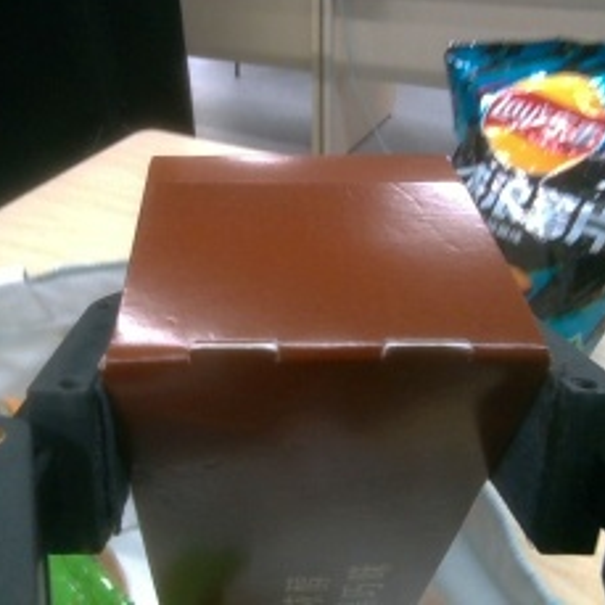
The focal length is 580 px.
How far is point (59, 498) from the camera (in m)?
0.073
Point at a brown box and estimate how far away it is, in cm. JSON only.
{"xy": [328, 355], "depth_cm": 6.9}
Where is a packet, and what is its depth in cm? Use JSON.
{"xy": [590, 120], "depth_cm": 29.7}
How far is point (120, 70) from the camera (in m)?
1.549
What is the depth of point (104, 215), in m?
0.590
